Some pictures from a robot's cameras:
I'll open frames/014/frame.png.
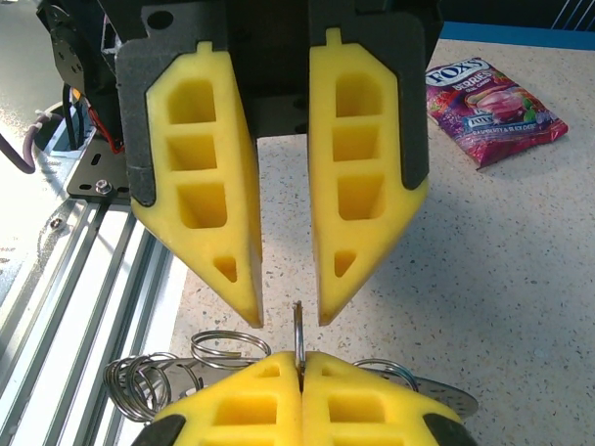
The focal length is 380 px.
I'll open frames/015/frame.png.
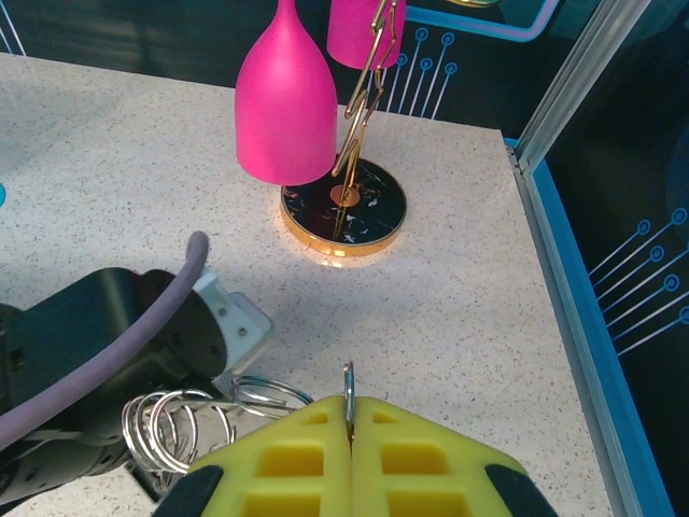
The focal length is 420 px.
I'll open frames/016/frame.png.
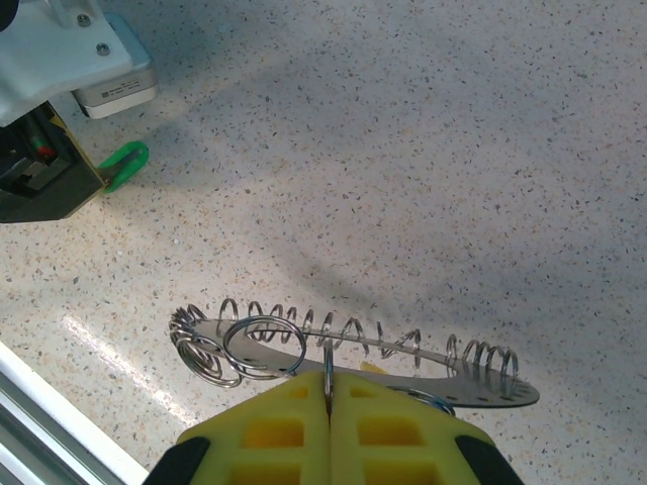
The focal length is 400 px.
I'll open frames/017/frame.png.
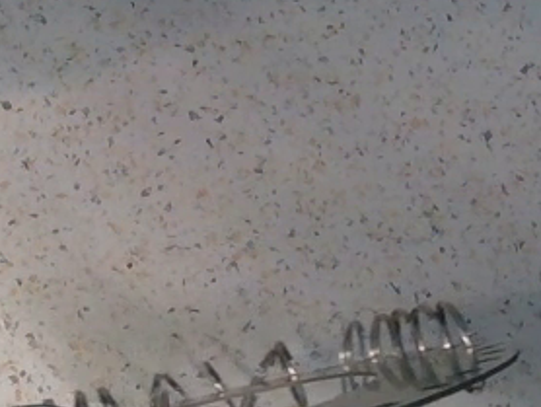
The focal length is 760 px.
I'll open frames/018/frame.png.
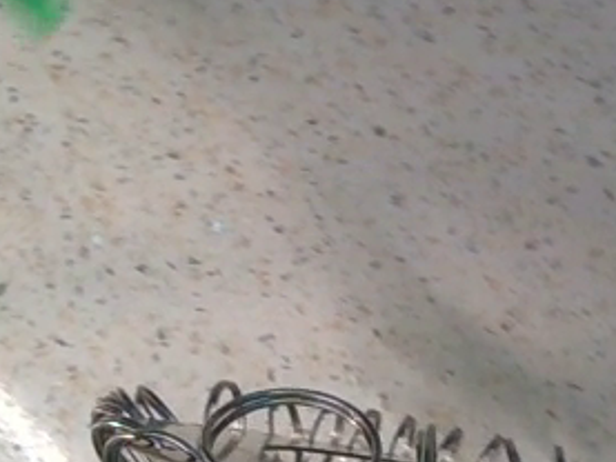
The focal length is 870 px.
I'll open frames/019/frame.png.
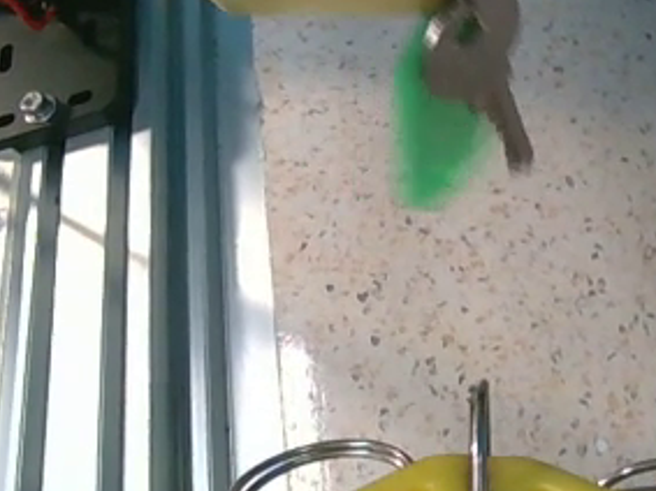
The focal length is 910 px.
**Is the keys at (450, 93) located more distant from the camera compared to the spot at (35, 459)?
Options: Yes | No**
No

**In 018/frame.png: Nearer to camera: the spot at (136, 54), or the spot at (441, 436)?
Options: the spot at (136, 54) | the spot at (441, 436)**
the spot at (441, 436)

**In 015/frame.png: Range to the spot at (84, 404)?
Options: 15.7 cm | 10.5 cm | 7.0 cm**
15.7 cm

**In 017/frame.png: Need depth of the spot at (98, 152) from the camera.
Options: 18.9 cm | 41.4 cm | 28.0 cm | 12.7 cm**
28.0 cm

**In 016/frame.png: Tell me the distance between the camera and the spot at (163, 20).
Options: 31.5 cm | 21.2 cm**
31.5 cm

